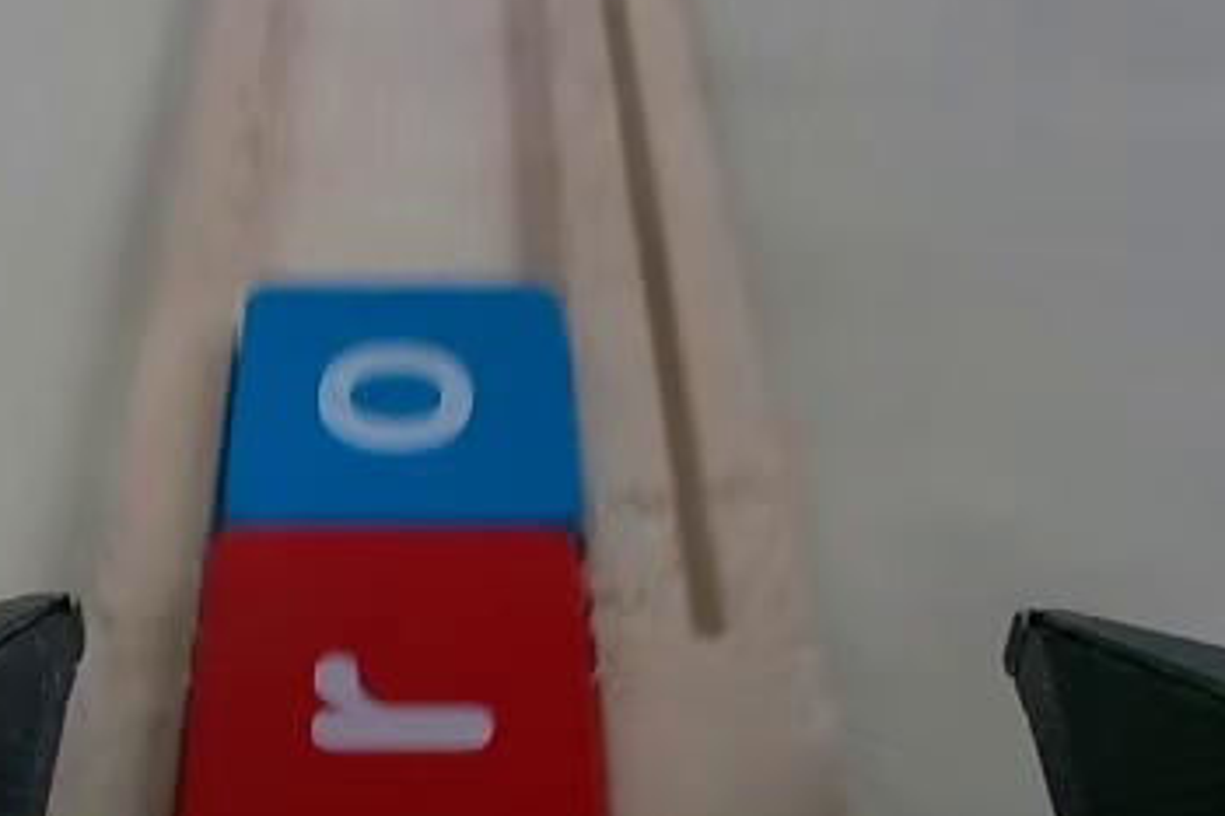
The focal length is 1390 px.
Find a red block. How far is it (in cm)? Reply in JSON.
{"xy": [390, 744], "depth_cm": 10.5}
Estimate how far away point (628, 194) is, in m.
0.162
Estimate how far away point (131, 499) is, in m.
0.132
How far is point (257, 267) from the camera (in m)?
0.157
